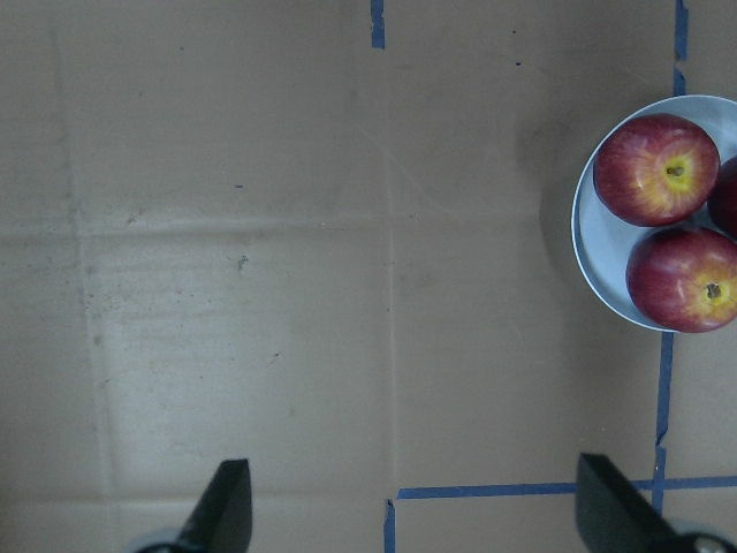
How should the gripper move sideways to line up with the plate seen at 605,239: to the left or to the right?

right

Which way — right or left — should the gripper move to line up with the streaked apple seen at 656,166?

right

i'm wondering: would 200 mm forward take the fingertips past the plate seen at 605,239?

no

